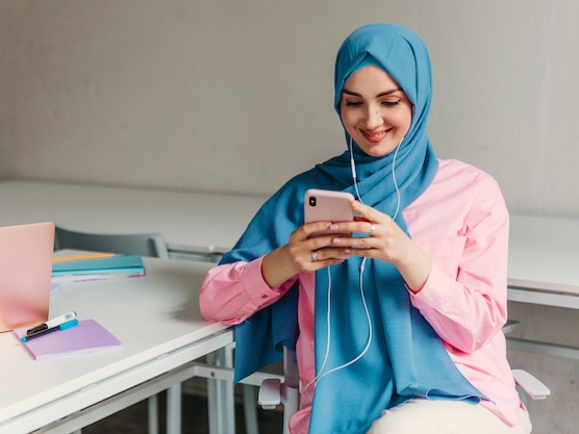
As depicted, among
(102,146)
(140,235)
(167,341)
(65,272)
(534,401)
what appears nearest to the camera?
(167,341)

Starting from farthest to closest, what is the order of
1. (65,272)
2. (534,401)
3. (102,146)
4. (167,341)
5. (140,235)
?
(102,146) > (534,401) > (140,235) > (65,272) > (167,341)

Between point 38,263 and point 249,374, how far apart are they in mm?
506

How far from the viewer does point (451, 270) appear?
5.33 feet

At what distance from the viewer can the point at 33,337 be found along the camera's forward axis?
154 centimetres

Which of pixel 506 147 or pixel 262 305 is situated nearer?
pixel 262 305

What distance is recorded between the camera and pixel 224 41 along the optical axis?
327cm

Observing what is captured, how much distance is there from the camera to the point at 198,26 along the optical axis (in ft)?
10.9

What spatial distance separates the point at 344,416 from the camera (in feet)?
5.28

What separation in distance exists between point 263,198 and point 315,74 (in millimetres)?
526

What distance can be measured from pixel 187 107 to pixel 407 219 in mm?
1903

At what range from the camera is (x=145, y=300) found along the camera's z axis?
181 cm

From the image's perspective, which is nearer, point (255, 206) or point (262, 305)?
point (262, 305)

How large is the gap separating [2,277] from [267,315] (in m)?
0.55

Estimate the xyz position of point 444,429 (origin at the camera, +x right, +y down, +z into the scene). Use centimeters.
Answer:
(28, 38, 150)

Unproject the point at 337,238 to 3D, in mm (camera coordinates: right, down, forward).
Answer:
(87, 39, 1488)

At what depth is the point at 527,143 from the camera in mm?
2715

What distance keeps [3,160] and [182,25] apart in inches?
51.4

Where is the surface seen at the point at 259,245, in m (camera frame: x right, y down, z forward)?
(-0.06, 0.06, 1.79)

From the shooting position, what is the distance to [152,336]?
1564mm

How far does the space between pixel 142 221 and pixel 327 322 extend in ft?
4.25

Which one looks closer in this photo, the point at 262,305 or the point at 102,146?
the point at 262,305

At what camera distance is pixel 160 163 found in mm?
3529
